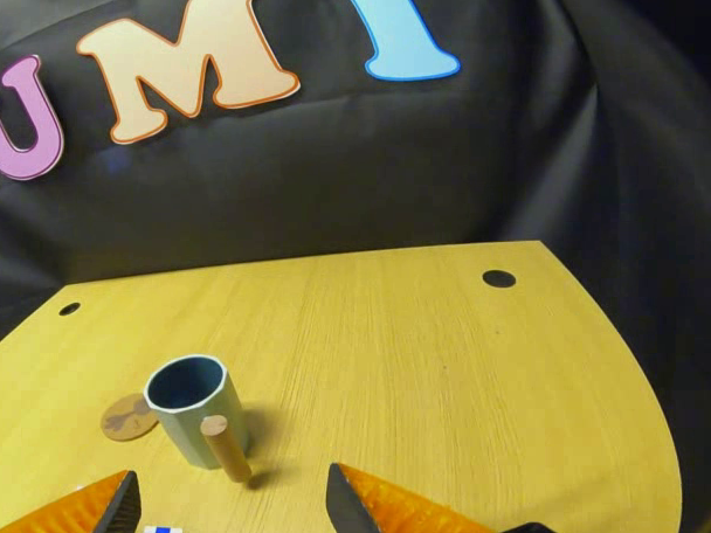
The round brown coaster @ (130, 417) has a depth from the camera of 13 inches.
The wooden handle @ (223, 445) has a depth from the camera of 9 inches.
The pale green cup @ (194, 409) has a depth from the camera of 9 inches.
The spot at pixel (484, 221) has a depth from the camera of 28 inches.
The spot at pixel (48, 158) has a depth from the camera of 21 inches.
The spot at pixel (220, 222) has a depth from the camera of 26 inches.
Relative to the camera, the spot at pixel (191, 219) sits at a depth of 26 inches.
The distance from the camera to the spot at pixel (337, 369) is 16 inches.
